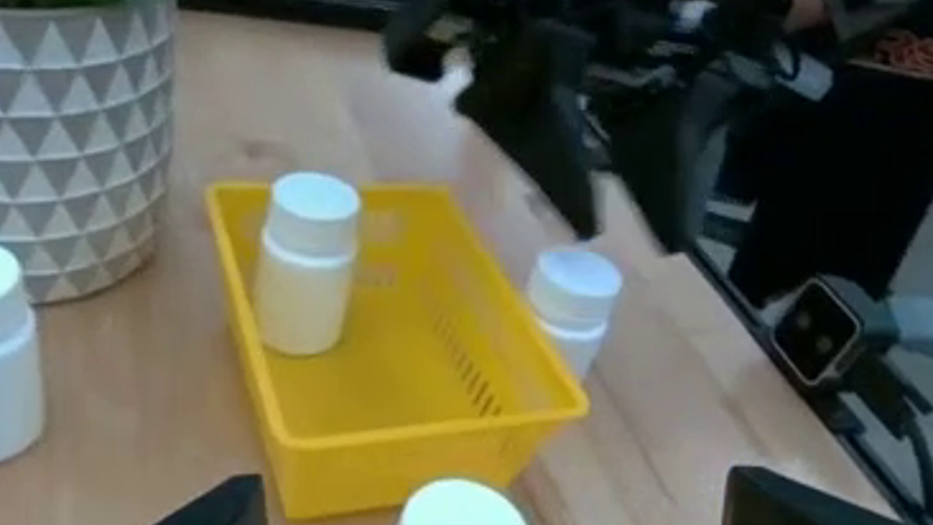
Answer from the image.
Which way in the image, up or down, should the robot move the stored bottle @ (574, 284) to put it at the pale triangle-patterned pot @ (3, 103)? up
The stored bottle @ (574, 284) must be brought in line with the gripper. Does it move left or right in the image? left
in this photo, which way does the pale triangle-patterned pot @ (3, 103) have to slide to end up at the stored bottle @ (574, 284): right or left? right
Assess: does a 50 centimetres forward motion of the gripper leave the fingertips short of the pale triangle-patterned pot @ (3, 103)? nope
